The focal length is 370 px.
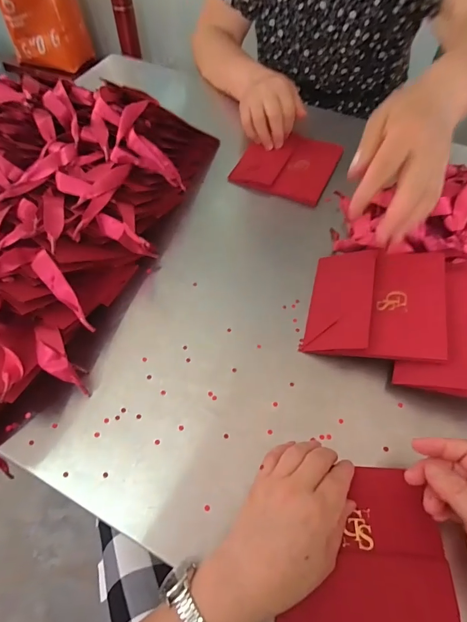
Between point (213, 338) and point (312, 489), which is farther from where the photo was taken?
point (213, 338)

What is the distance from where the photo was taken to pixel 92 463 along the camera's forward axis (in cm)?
34.1

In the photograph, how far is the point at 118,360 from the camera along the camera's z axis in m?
0.407

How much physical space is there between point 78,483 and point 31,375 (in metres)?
0.112

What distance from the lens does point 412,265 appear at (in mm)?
427

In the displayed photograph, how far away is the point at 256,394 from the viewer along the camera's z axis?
383 mm

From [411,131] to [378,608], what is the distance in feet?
1.320

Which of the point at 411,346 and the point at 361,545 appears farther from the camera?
the point at 411,346

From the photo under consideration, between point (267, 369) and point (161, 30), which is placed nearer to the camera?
point (267, 369)

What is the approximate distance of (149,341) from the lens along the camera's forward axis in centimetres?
42.2

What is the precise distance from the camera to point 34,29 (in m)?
1.226

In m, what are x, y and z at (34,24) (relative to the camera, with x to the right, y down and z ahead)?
(-0.638, -0.914, 1.217)

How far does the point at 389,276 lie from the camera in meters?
0.428

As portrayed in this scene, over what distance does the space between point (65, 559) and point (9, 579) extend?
15.9 cm

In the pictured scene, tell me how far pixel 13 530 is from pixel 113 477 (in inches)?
36.95

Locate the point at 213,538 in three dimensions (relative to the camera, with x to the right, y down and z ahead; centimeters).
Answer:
(-1.8, 19.8, 30.8)

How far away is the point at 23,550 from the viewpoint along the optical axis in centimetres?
95.6

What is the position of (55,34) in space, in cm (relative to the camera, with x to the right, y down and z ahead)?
(-58.5, -90.4, 124.6)

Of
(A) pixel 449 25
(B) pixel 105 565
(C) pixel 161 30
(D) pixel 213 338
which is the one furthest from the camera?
(C) pixel 161 30

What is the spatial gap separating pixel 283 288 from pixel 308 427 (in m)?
0.177

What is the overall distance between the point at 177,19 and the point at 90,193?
1.187 meters

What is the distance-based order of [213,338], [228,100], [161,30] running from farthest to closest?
[161,30]
[228,100]
[213,338]

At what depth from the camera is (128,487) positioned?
329 mm
